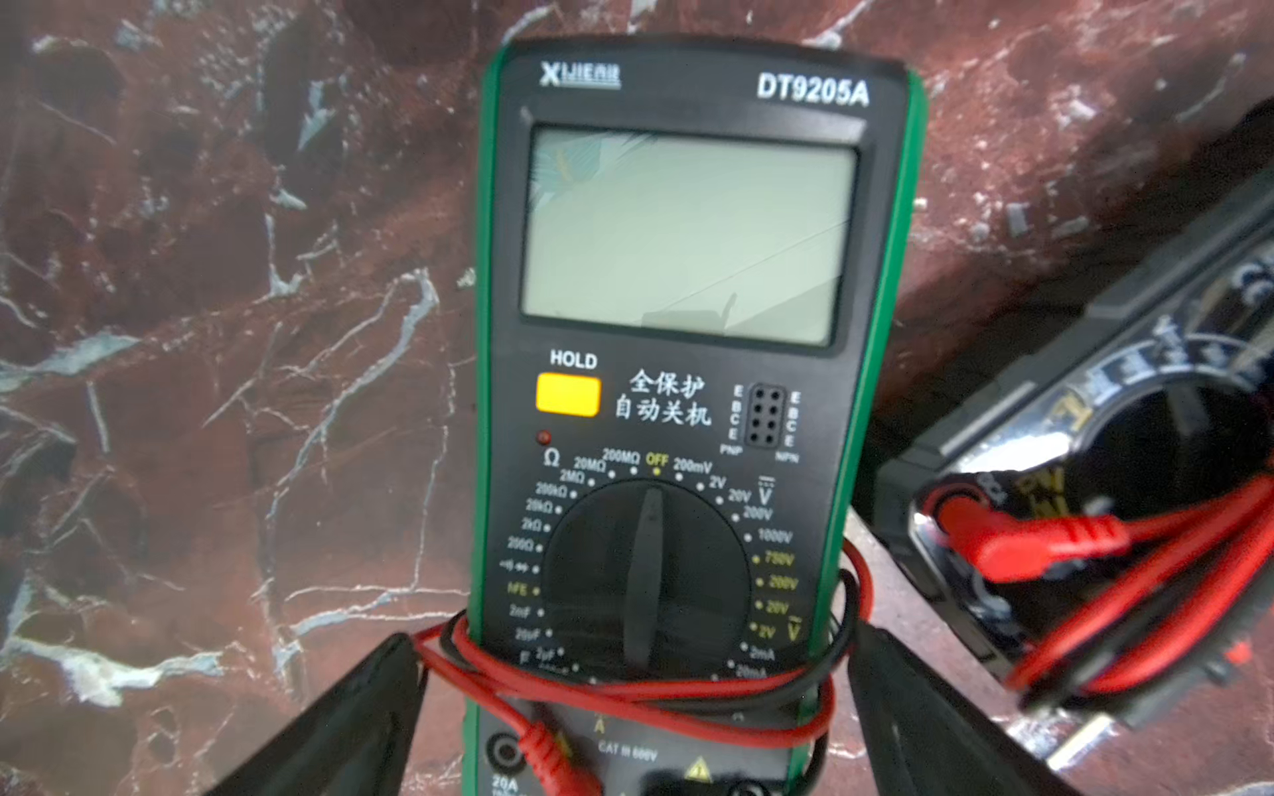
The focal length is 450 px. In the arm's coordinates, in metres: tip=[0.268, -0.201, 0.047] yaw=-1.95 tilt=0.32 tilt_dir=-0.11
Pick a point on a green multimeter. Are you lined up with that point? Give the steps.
Green multimeter: at (697, 178)
Spot straight below the gripper: (636, 647)
Error right in the image ≈ 0.011 m
Error up in the image ≈ 0.091 m
Image right, in the arm's axes = (cos(yaw), sin(yaw)) = (cos(-1.95), sin(-1.95)) = (-0.370, -0.929)
Image up, in the arm's axes = (-sin(yaw), cos(yaw)) = (0.929, -0.370)
Move = error right × image right + error up × image up = 0.011 × (-0.370, -0.929) + 0.091 × (0.929, -0.370) = (0.080, -0.044) m
New position = tip + move = (0.268, -0.201) + (0.080, -0.044) = (0.348, -0.245) m
Length of the move = √(0.080² + (-0.044)²) = 0.091 m
Lined up (within 0.02 m)? 0.091 ≥ 0.02, so no
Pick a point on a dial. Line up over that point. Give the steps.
Dial: at (647, 582)
Spot straight below the gripper: (636, 647)
Error right in the image ≈ 0.002 m
Error up in the image ≈ 0.016 m
Image right, in the arm's axes = (cos(yaw), sin(yaw)) = (cos(-1.95), sin(-1.95)) = (-0.370, -0.929)
Image up, in the arm's axes = (-sin(yaw), cos(yaw)) = (0.929, -0.370)
Move = error right × image right + error up × image up = 0.002 × (-0.370, -0.929) + 0.016 × (0.929, -0.370) = (0.014, -0.008) m
New position = tip + move = (0.268, -0.201) + (0.014, -0.008) = (0.282, -0.209) m
Length of the move = √(0.014² + (-0.008)²) = 0.016 m
Already lined up (within 0.02 m)? 0.016 < 0.02, so yes
